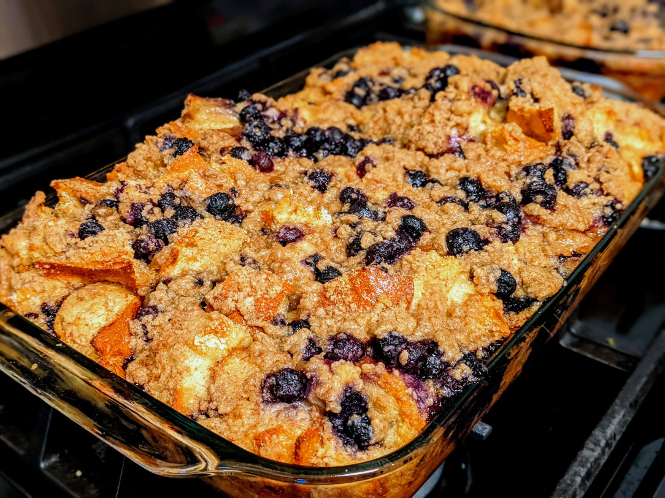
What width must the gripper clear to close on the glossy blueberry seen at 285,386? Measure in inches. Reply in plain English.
About 0.6in.
